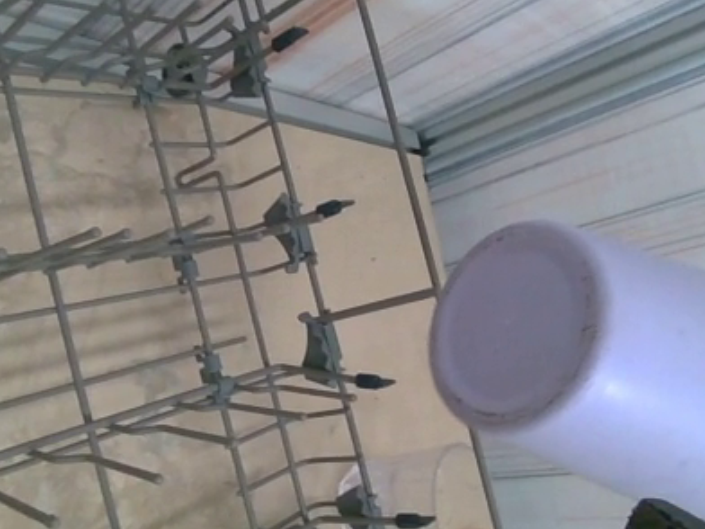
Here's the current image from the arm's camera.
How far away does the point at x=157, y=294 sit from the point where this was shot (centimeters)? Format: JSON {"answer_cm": 43.2}
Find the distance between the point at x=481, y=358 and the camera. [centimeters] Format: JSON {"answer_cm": 20.0}
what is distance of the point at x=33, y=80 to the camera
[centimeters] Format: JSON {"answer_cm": 40.1}
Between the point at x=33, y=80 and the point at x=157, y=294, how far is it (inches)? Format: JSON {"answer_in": 5.8}
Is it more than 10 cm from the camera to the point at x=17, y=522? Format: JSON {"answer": true}
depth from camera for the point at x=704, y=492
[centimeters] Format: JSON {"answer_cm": 20.7}
